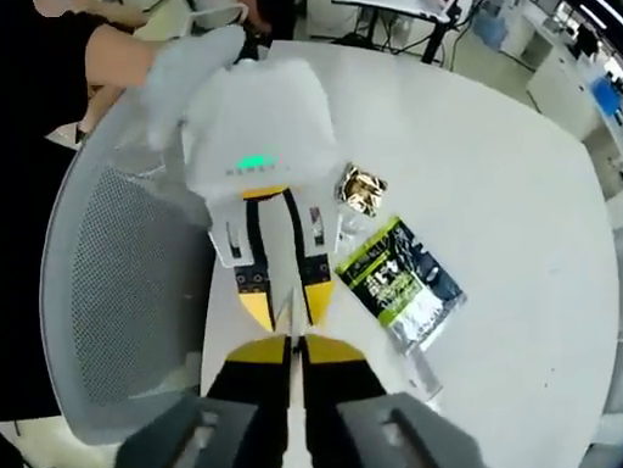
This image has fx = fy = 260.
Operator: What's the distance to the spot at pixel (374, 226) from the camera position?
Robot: Roughly 32.7 cm
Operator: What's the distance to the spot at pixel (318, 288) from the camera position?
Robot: Roughly 18.3 cm
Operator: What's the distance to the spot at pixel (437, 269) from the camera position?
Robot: Roughly 31.1 cm
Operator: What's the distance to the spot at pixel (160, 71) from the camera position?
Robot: Roughly 6.6 cm
